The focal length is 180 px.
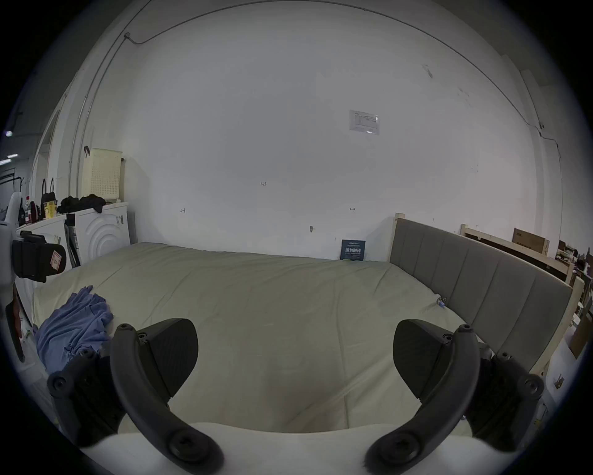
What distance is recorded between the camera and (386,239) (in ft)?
3.925

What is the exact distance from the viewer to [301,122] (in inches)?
40.29

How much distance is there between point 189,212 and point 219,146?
1.774 ft

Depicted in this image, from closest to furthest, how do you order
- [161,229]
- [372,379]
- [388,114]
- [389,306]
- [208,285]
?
[372,379] → [389,306] → [208,285] → [388,114] → [161,229]

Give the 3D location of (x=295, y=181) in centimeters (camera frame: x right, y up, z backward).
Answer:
(-0.9, 37.4, -112.1)

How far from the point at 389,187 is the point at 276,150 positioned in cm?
83.1

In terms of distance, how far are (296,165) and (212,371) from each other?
3.736ft

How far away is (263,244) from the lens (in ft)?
3.992

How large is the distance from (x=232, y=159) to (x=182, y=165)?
430mm

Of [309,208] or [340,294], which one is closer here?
[340,294]

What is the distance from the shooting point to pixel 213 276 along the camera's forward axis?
760 millimetres

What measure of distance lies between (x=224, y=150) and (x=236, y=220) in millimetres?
511

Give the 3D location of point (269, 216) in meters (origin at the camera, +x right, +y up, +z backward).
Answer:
(-0.188, 0.145, -1.175)

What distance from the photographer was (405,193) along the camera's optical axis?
111.4 cm

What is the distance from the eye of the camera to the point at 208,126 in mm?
1023

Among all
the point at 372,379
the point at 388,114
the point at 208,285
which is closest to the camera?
the point at 372,379

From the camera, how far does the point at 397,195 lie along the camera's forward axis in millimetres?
1121

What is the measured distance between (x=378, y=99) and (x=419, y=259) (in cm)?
116.6

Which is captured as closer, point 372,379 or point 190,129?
point 372,379

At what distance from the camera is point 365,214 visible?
1162 millimetres

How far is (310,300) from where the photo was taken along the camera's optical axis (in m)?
0.650

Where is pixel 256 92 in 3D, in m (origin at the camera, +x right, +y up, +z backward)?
(-0.294, 1.046, -0.964)

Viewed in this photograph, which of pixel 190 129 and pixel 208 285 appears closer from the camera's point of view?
pixel 208 285
